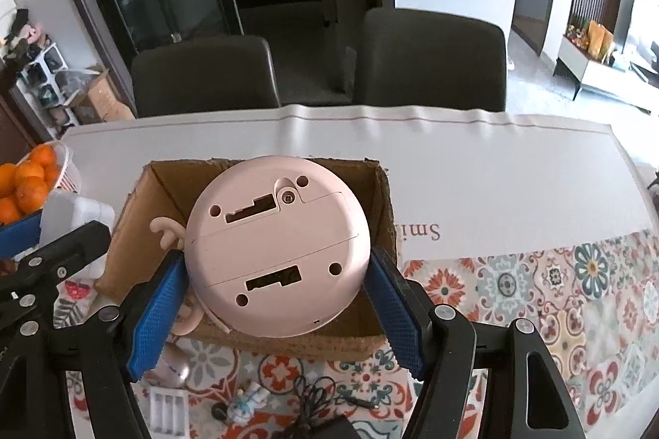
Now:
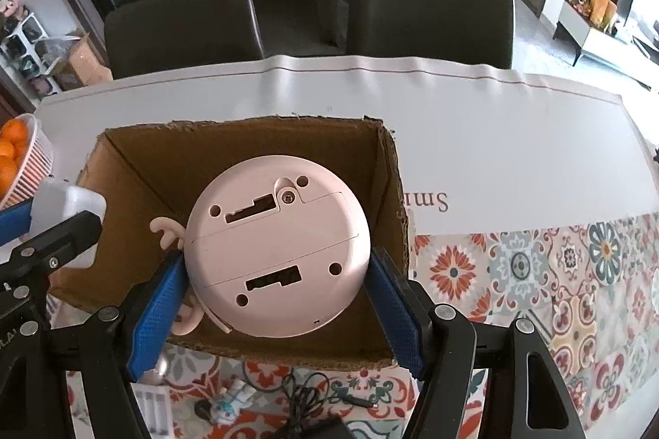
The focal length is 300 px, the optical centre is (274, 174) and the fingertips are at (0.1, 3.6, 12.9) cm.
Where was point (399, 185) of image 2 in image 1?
[390, 208]
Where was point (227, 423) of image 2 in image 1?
[242, 422]
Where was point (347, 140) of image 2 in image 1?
[350, 176]
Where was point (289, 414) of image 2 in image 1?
[299, 413]
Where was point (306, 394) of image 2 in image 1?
[315, 393]
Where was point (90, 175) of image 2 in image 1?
[136, 199]
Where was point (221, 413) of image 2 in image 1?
[237, 411]
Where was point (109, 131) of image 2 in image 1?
[155, 163]
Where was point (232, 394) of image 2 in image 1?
[248, 395]
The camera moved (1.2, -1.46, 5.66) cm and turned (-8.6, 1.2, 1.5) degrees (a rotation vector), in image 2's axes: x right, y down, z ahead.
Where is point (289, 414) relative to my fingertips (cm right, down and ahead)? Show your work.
Match in image 1: (299, 413)
Lens distortion: significant, but it mostly cancels in the depth
With the camera's turn undone = (299, 413) rotated by (8.6, -1.2, -1.5) degrees = (296, 346)
Parallax in y = 346 - 414 = -68 px
Pixels from centre = 346 - 174 = 172 px
Depth = (focal length · move down - pixels from centre · move ahead) / parallax = (300 · (-1.46) - 172 · 5.66) / (-68) = (-438 - 973.52) / (-68) = -1411.52 / (-68) = 20.8 cm
Right of the camera ≈ 1.3 cm
Down from the camera ≈ 21.9 cm
Offset = (right, down, depth) - fingertips = (1.3, 21.9, 20.8) - (0.1, 3.6, 12.9) = (1.2, 18.3, 7.9) cm
Would the fingertips close on that exact spot? no
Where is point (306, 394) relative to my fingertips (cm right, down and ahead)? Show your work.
Match in image 1: (315, 393)
Lens distortion: significant, but it mostly cancels in the depth
With the camera's turn undone = (315, 393) rotated by (8.6, -1.2, -1.5) degrees = (310, 329)
Parallax in y = 329 - 394 = -65 px
Pixels from centre = 329 - 174 = 155 px
Depth = (focal length · move down - pixels from centre · move ahead) / parallax = (300 · (-1.46) - 155 · 5.66) / (-65) = (-438 - 877.3) / (-65) = -1315.3 / (-65) = 20.2 cm
Right of the camera ≈ 2.7 cm
Down from the camera ≈ 18.5 cm
Offset = (right, down, depth) - fingertips = (2.7, 18.5, 20.2) - (0.1, 3.6, 12.9) = (2.6, 14.9, 7.3) cm
Would the fingertips close on that exact spot? no
